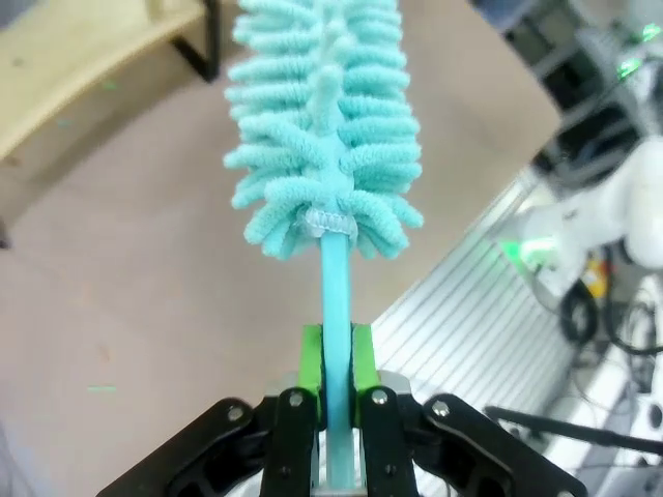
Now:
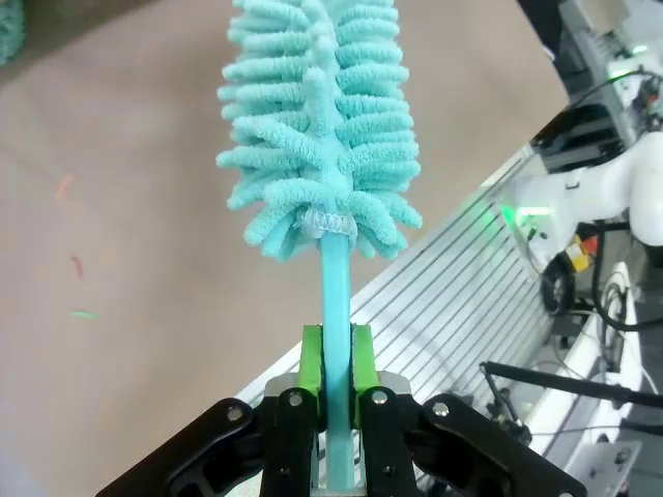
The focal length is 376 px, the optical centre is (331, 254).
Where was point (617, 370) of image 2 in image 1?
[649, 390]
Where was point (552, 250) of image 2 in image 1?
[564, 280]
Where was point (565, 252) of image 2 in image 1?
[579, 279]
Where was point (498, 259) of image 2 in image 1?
[507, 298]
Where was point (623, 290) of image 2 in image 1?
[650, 306]
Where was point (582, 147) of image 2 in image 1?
[607, 156]
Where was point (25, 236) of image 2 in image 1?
[56, 328]
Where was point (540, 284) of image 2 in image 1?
[557, 316]
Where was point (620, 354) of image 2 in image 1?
[650, 376]
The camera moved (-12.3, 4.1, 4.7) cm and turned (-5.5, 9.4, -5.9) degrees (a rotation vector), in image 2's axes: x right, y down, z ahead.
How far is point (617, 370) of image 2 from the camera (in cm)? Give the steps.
Match in image 1: (649, 390)
Lens distortion: too large to triangulate
Depth by eye ≈ 81.7 cm
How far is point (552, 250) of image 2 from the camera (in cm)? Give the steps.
Match in image 1: (564, 280)
Lens distortion: too large to triangulate
Depth by eye ≈ 78.2 cm
